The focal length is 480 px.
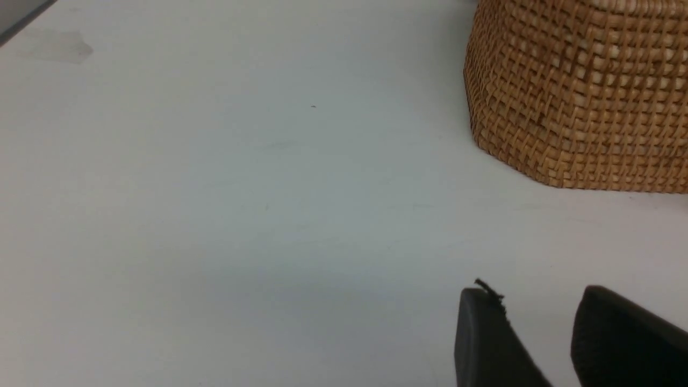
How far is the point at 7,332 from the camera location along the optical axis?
223 millimetres

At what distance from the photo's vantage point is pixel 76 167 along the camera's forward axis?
307 millimetres

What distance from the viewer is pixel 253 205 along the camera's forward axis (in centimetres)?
28.7

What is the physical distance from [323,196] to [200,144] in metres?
0.10

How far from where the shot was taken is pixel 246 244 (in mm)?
265

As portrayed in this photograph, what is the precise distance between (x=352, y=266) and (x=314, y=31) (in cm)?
27.6

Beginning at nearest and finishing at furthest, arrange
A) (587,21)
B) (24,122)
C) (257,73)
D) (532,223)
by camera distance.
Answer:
1. (587,21)
2. (532,223)
3. (24,122)
4. (257,73)

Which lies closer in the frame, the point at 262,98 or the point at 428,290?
the point at 428,290

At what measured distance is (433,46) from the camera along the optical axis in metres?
0.44

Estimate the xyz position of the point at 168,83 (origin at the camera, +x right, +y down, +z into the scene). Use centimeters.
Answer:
(-14.0, -9.1, 38.2)

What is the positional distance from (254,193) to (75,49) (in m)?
0.25

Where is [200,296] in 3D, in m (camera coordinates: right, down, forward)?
(-0.073, 0.048, 0.240)

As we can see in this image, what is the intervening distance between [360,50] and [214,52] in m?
0.13

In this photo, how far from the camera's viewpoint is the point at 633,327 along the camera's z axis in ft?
0.31

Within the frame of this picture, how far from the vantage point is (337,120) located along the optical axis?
1.151 feet

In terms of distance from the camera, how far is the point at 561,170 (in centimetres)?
29.5

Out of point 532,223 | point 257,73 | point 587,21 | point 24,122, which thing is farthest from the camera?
point 257,73

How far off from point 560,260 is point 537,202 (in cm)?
4.5

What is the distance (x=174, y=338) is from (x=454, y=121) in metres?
0.24

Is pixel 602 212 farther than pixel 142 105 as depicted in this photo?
No

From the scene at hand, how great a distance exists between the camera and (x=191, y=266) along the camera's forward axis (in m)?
0.25

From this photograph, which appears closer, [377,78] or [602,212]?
[602,212]

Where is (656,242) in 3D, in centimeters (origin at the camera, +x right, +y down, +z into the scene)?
(17.3, 2.4, 27.3)
